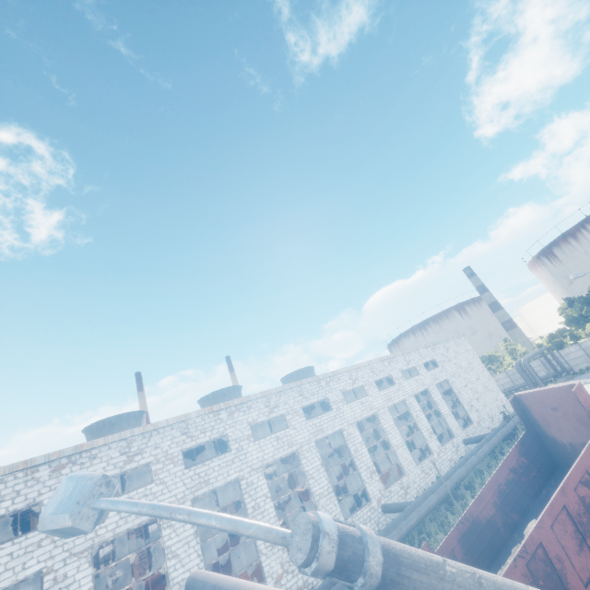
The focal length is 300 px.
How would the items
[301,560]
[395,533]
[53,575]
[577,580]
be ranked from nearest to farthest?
[301,560] → [577,580] → [53,575] → [395,533]

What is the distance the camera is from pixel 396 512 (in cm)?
2030

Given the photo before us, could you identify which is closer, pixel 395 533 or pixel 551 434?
pixel 551 434

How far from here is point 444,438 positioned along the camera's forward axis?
35844mm

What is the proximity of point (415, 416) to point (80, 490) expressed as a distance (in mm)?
30845

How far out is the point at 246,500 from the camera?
1731 centimetres

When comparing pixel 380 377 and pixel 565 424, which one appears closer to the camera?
pixel 565 424

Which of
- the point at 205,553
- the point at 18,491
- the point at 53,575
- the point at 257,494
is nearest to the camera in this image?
the point at 53,575

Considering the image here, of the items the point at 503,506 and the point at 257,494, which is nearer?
the point at 503,506

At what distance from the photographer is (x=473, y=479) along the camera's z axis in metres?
21.7

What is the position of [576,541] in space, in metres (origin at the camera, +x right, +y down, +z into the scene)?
(6.88, 6.03, 7.21)

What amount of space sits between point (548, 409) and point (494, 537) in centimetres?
458

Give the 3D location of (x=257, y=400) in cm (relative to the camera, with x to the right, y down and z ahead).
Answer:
(-267, 756, 2112)

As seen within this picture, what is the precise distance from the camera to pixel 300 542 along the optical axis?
60.0 inches

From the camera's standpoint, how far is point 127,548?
2661 centimetres

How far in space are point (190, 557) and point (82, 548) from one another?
4.86 m

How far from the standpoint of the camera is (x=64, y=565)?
12.6m

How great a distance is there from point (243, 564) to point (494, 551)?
1535 cm

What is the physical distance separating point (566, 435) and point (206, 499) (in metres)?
53.0

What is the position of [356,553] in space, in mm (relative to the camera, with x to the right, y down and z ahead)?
(317, 1337, 1525)

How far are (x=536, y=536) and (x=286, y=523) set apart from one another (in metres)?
29.6

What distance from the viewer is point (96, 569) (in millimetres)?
25672

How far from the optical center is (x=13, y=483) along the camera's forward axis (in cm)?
1311
